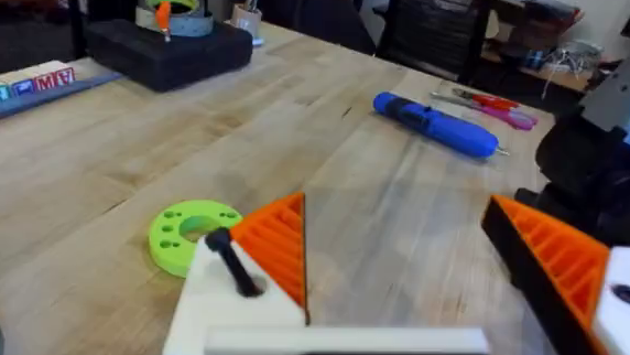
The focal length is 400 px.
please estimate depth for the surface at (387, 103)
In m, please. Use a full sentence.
The surface at (387, 103) lies at roughly 0.675 m from the camera.
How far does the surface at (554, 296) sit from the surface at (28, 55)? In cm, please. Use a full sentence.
The surface at (28, 55) and the surface at (554, 296) are 309.5 cm apart.
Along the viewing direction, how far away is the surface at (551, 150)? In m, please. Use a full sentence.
In this image, the depth of the surface at (551, 150) is roughly 0.384 m.
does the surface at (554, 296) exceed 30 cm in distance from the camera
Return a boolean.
False
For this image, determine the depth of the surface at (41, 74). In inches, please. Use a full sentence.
Relative to the camera, the surface at (41, 74) sits at a depth of 20.8 in.
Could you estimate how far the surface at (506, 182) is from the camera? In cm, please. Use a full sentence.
Seen from the camera, the surface at (506, 182) lies at a depth of 58.6 cm.
